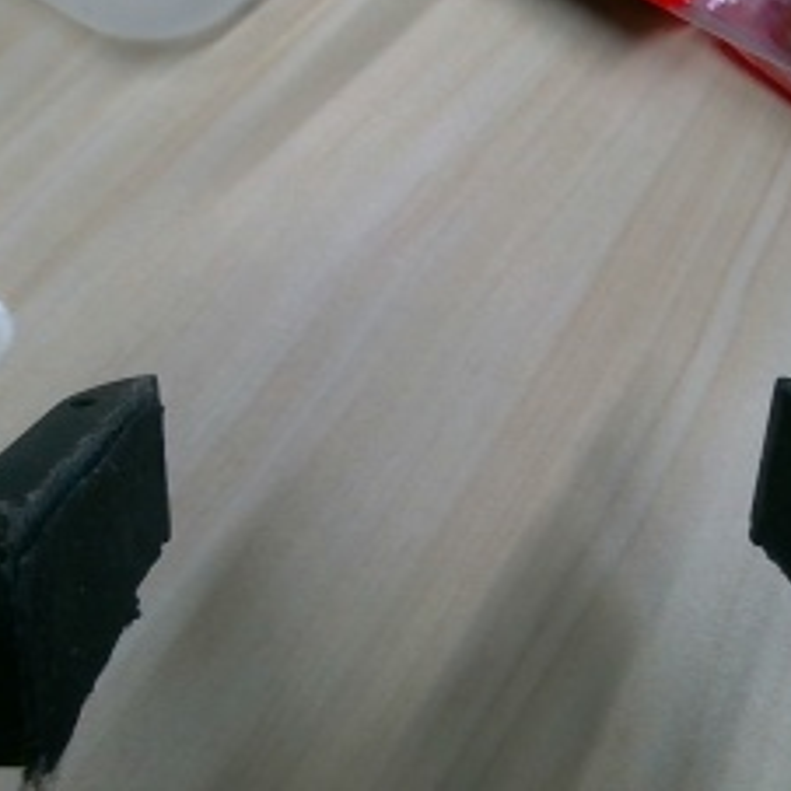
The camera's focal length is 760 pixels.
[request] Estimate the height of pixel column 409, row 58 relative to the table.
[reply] Approximately 0 mm
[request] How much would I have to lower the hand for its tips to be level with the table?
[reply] Approximately 17 mm
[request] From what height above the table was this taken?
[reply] Approximately 123 mm
